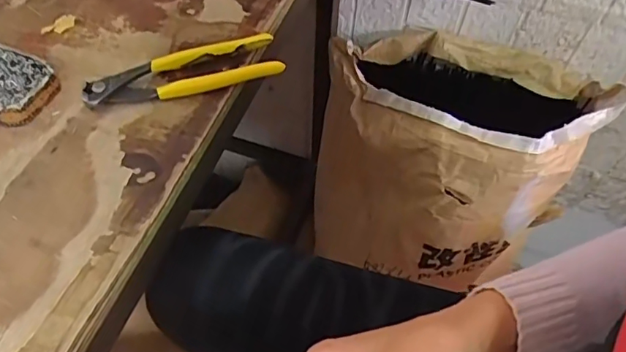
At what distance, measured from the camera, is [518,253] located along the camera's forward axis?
3.463ft

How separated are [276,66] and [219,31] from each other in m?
0.082

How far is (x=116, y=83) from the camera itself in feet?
1.369

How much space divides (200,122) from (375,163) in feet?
1.099

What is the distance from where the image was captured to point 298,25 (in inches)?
30.61

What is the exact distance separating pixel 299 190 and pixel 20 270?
0.727 meters

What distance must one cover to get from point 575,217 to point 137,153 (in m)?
0.819

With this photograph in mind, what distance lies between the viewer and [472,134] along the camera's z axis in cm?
56.7

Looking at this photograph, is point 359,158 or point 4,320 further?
point 359,158

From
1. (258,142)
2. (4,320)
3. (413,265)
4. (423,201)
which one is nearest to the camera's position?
(4,320)

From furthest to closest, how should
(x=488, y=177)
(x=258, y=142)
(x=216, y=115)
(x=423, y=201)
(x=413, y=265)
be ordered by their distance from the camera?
(x=258, y=142), (x=413, y=265), (x=423, y=201), (x=488, y=177), (x=216, y=115)

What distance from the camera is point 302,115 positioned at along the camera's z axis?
0.952 m

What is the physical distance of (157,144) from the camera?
40.2 centimetres

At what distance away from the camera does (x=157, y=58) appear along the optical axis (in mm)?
434

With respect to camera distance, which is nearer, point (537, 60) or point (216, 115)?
point (216, 115)

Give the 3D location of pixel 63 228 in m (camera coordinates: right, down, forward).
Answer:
(-0.177, 0.037, 0.362)

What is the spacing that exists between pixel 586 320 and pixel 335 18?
1.801 feet

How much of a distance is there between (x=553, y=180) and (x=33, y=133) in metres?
0.554

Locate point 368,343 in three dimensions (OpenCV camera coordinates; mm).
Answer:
(31, 92, 280)

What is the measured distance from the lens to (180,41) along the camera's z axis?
46.4 centimetres

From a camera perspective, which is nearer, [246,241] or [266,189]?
[246,241]

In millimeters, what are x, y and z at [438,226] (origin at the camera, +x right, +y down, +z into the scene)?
(161, 65, 654)

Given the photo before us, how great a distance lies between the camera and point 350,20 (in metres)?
0.746
